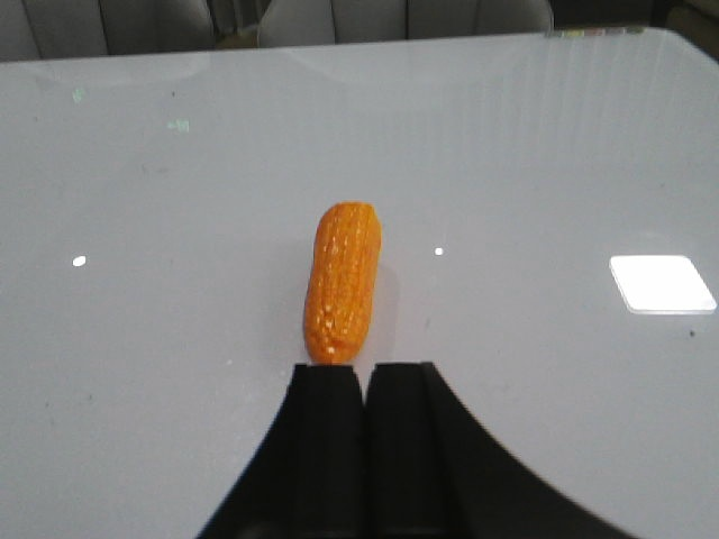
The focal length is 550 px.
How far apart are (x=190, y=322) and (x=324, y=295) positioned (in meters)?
0.10

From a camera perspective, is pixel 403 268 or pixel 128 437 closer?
pixel 128 437

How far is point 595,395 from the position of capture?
290 mm

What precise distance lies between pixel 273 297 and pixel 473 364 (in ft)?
0.46

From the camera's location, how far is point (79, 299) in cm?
38.5

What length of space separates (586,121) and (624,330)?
1.007 feet

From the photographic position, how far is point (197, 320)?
360 mm

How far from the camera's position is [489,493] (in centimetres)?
7.1

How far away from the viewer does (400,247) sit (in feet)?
1.34

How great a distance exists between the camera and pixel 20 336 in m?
0.36

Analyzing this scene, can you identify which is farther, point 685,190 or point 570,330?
point 685,190

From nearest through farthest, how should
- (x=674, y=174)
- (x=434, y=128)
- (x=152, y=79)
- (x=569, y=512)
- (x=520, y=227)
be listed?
(x=569, y=512) → (x=520, y=227) → (x=674, y=174) → (x=434, y=128) → (x=152, y=79)

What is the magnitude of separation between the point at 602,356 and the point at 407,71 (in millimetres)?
519

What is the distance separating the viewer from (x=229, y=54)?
0.84 meters

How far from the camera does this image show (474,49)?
30.94 inches

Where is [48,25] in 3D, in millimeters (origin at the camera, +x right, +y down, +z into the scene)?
(-611, -460, 1110)

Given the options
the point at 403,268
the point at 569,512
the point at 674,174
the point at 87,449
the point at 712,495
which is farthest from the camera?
the point at 674,174

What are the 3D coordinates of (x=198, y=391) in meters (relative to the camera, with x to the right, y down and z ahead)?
(-0.088, 0.076, 0.311)

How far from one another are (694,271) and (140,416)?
35.0 cm

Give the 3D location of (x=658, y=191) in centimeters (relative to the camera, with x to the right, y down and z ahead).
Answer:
(24.2, -5.2, 44.5)

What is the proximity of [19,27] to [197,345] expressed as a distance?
1.06 m

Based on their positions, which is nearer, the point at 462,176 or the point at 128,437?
the point at 128,437

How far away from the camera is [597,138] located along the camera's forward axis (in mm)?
530
